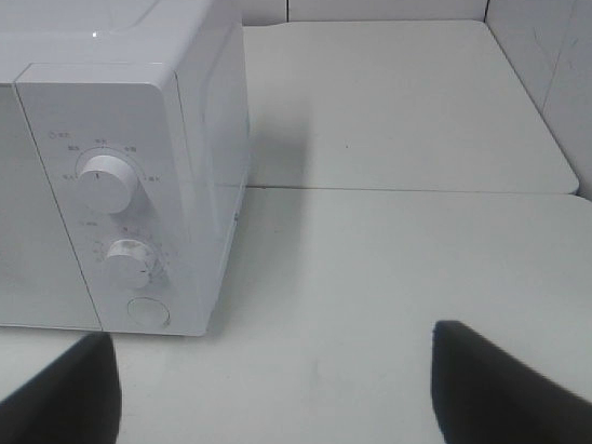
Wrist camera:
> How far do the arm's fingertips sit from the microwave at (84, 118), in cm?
My estimate: 20.8 cm.
